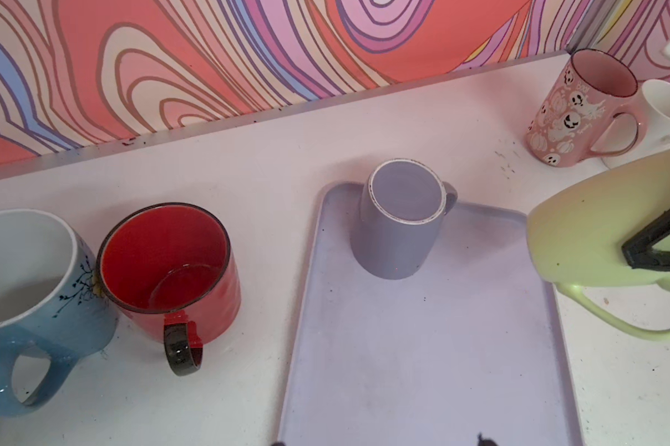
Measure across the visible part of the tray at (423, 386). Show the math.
Physical size ≈ 27.4 cm
Edge pixels: (286, 390), (571, 386)
Size in the image = sqrt((571 - 286)^2 + (390 - 386)^2) = 285 px
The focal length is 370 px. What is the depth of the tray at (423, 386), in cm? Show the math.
Depth = focal length * physical size / size in the image = 370 * 27.4 / 285 = 35.6 cm
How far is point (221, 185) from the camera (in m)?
0.417
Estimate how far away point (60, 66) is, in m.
0.365
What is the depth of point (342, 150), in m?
0.476
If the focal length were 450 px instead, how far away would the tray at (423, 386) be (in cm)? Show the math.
Depth = focal length * physical size / size in the image = 450 * 27.4 / 285 = 43.3 cm
